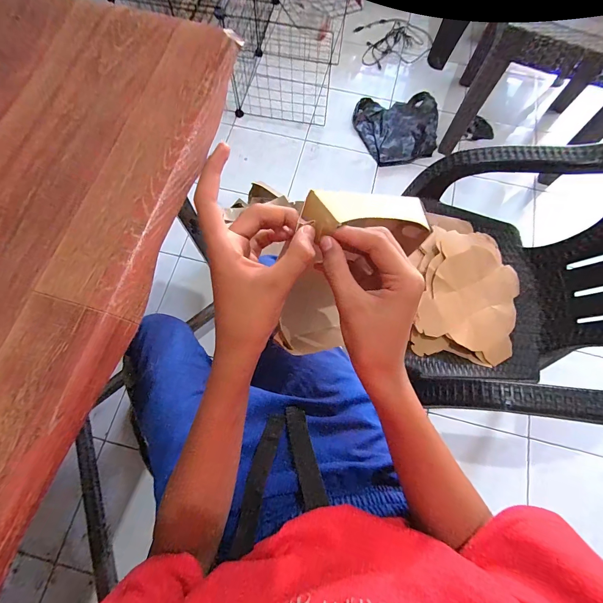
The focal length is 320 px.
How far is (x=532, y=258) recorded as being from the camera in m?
0.846

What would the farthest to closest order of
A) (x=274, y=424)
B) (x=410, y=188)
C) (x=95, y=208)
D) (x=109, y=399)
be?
(x=109, y=399), (x=410, y=188), (x=274, y=424), (x=95, y=208)

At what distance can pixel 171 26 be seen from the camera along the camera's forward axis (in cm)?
37.7

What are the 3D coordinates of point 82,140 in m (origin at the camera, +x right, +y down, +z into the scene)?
(-0.228, -0.168, 0.337)

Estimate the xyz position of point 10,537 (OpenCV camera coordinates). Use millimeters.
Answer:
(-216, 175, 240)

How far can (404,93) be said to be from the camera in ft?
4.694

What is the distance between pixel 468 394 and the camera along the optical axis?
1.924 ft

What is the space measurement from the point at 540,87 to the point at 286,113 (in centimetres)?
120.4

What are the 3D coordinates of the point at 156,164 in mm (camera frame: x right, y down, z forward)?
(-144, -136, 323)

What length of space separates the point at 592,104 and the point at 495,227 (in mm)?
993

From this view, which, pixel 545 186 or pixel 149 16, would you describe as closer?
pixel 149 16

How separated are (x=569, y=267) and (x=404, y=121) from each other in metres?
0.891

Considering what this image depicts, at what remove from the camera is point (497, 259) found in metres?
0.819

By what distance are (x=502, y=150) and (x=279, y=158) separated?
810 mm

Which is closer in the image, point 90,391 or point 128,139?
point 90,391

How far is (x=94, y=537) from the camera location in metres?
0.817

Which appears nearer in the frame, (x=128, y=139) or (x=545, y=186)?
(x=128, y=139)

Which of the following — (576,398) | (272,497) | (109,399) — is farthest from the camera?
(109,399)

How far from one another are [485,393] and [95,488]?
973 mm

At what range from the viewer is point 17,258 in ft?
0.980

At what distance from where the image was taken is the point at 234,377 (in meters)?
0.272

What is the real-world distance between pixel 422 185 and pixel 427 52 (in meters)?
1.099

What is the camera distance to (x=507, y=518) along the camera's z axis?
273 mm
